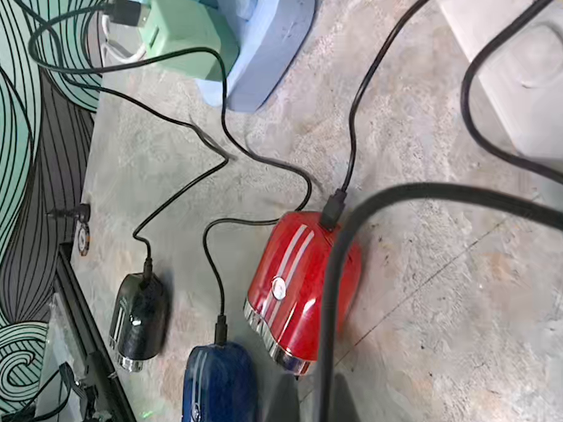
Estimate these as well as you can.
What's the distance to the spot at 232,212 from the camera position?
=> 11.3 inches
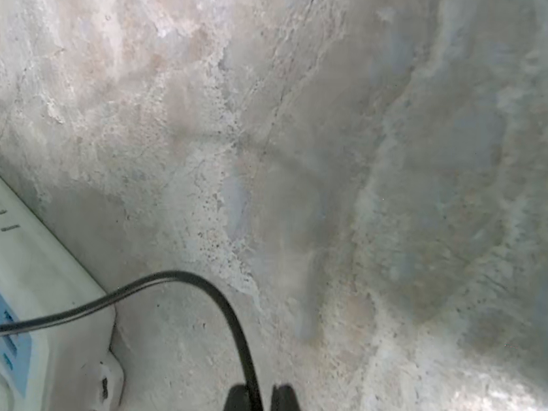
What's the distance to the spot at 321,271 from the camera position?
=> 5.1 inches
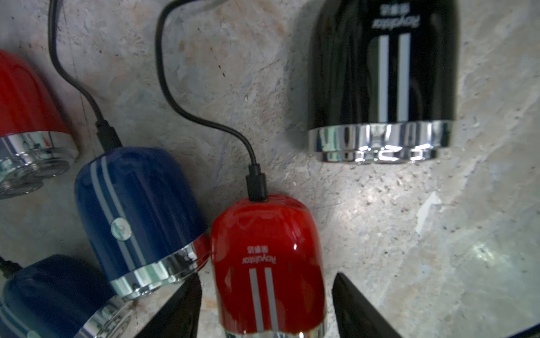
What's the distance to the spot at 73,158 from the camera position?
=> 4.4 inches
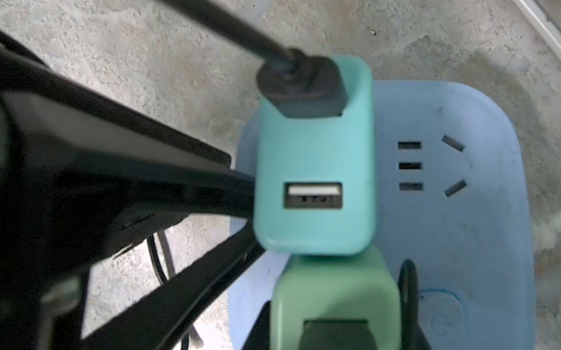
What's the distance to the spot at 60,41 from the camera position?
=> 7.2 inches
